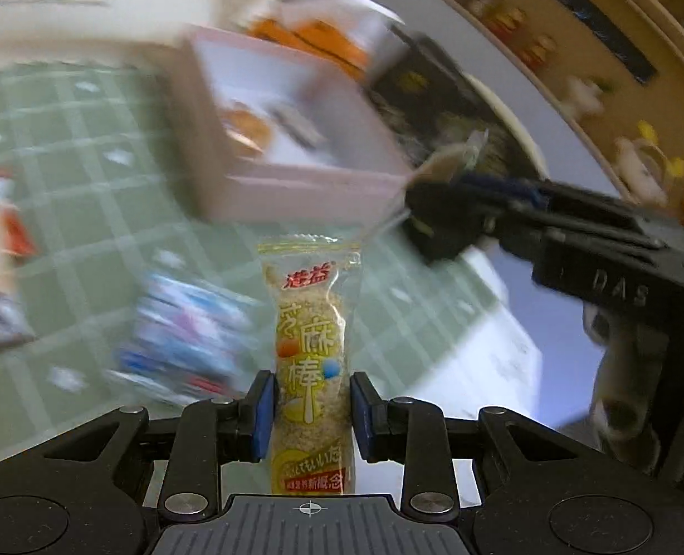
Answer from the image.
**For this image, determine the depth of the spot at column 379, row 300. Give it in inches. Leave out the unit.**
14

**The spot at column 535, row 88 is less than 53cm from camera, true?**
nope

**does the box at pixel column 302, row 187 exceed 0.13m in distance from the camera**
yep

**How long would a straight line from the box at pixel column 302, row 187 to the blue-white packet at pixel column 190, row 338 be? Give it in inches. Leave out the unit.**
5

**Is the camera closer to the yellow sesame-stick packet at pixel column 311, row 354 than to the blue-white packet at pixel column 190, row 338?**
yep

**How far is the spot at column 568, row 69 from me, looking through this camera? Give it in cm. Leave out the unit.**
106

